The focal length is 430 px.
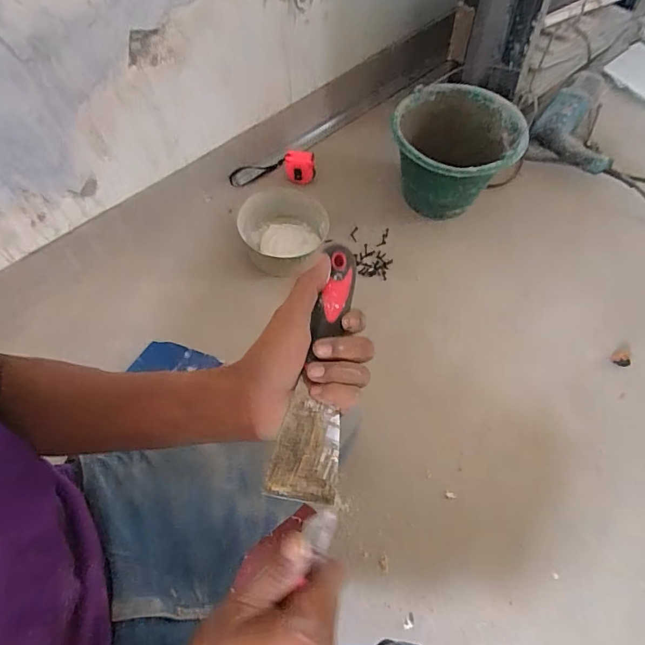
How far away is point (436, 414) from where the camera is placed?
772 mm

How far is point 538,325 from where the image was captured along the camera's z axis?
868 millimetres

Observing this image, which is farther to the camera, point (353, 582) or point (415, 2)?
point (415, 2)

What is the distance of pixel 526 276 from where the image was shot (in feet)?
3.055

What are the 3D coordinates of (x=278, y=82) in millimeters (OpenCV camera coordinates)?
(-96, -510, 1015)

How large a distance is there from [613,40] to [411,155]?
886 mm

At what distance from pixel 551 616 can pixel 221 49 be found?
1.114 m

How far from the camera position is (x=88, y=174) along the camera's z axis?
2.673 ft

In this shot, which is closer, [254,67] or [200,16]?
[200,16]

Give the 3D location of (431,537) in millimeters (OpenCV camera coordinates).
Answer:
(182, 361, 681)

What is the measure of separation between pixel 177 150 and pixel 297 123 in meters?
0.334

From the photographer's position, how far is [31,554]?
30.9 cm

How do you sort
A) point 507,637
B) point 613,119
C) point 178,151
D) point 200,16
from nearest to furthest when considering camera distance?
point 507,637 < point 200,16 < point 178,151 < point 613,119

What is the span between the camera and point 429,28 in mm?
1146

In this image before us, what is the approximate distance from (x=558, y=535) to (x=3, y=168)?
1074 millimetres

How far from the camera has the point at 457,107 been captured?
101.9 cm

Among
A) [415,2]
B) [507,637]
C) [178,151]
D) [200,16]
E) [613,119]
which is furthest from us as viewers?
[613,119]

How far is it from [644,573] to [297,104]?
1.166m

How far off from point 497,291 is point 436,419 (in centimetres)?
31.9

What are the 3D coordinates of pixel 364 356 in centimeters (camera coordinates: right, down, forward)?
(3.1, 2.7, 31.9)

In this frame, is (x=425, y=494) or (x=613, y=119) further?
(x=613, y=119)

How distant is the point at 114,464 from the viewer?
442 mm

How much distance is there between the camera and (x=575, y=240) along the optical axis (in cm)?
96.6
